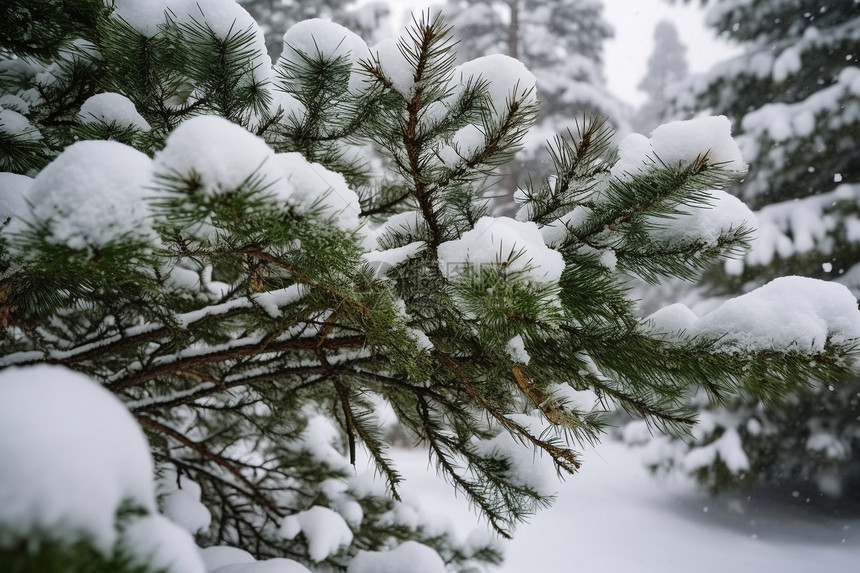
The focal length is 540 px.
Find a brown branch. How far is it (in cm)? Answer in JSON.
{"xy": [236, 355], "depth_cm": 83.5}
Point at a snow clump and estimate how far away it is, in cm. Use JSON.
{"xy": [680, 147], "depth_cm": 59.6}
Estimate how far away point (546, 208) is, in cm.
73.7
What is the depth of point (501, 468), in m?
0.831
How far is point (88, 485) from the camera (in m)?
0.329
